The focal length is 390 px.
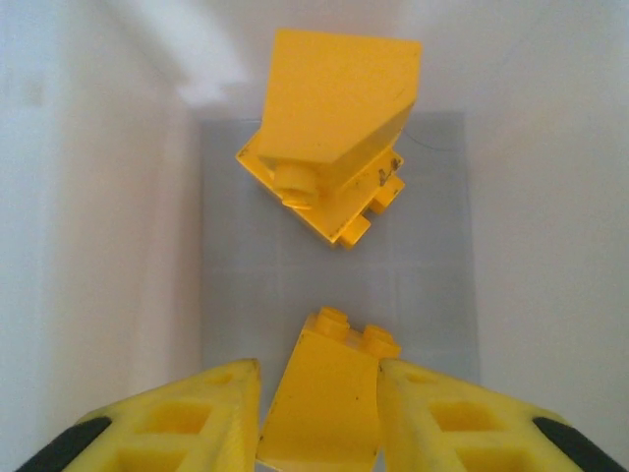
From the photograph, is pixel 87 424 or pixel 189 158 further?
pixel 189 158

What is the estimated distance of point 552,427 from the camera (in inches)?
2.40

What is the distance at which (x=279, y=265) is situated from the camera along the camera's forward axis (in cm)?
14.0

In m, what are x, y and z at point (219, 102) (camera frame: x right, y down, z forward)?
(-0.033, -0.043, 0.127)

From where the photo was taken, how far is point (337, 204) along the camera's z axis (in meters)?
0.108

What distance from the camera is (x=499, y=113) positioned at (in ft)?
0.373

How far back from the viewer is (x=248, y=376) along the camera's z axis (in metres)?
0.079

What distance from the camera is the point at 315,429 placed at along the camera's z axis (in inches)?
4.04

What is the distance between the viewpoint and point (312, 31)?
0.082 meters

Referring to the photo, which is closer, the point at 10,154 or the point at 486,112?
the point at 10,154

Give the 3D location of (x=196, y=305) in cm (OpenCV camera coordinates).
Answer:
(-4.3, 2.5, 13.5)

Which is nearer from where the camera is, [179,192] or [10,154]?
[10,154]

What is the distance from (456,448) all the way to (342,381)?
50 millimetres

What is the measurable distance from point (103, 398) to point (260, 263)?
0.228ft

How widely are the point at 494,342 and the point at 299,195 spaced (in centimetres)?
8.9

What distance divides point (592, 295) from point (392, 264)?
0.066m

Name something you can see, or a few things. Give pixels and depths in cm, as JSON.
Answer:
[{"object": "yellow wedge lego", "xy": [322, 403], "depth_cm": 10.3}]

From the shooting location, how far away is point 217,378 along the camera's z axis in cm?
8.0
